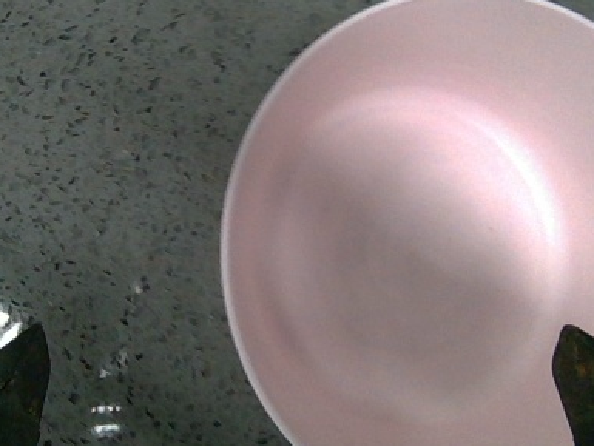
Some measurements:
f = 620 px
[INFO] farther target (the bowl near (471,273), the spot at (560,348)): the bowl near (471,273)
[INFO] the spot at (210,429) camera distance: 16.0 centimeters
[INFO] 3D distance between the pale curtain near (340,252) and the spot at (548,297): not in frame
